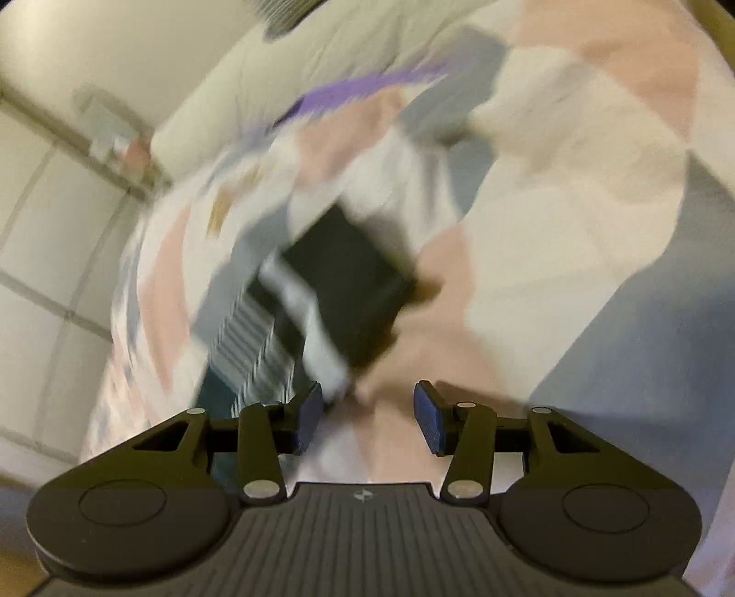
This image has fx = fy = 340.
Between the spot at pixel column 316, row 102 and the spot at pixel column 595, row 364, the nearer to the camera turns out to be the spot at pixel column 595, row 364.
The depth of the spot at pixel column 356, row 127 is 0.241 meters.
The distance between the lens and the spot at pixel column 113, row 130 is 1.025 meters.
